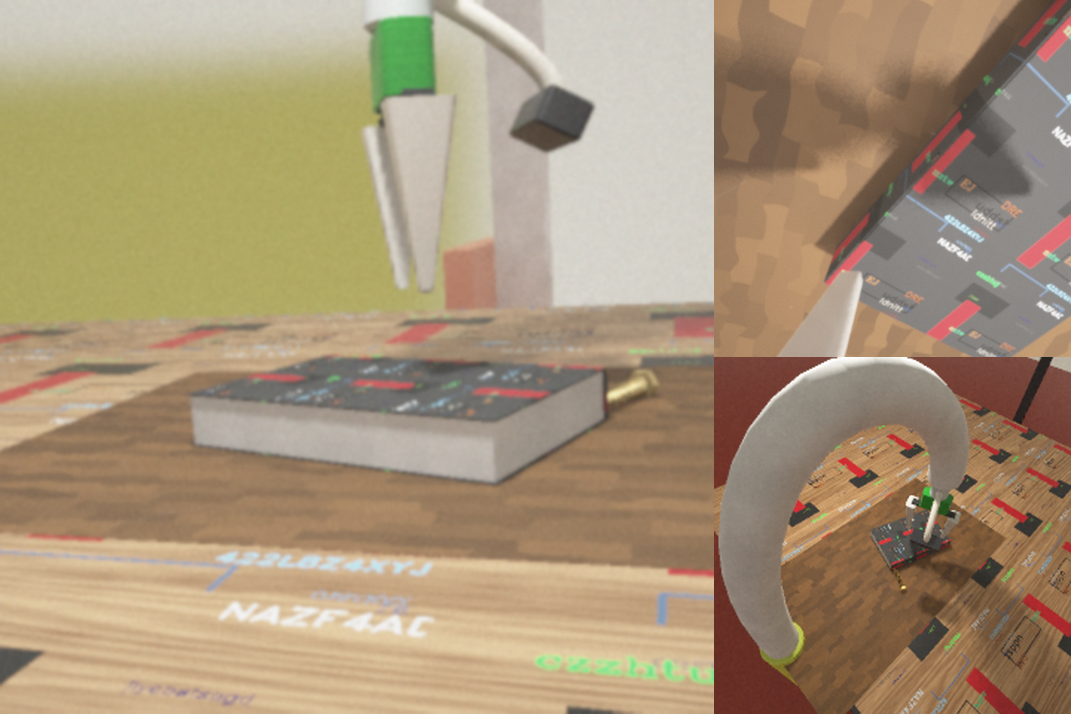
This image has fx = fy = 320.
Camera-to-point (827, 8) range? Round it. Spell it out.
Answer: Fourteen centimetres.
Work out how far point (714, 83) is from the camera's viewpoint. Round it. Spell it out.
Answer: Sixteen centimetres.
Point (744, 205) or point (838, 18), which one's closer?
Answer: Point (838, 18).
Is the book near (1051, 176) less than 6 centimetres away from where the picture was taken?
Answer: Nope.
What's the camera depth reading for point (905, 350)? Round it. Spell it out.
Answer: Twenty-five centimetres.
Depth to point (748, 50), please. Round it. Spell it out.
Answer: Fifteen centimetres.
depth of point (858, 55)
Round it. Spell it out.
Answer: Fifteen centimetres.
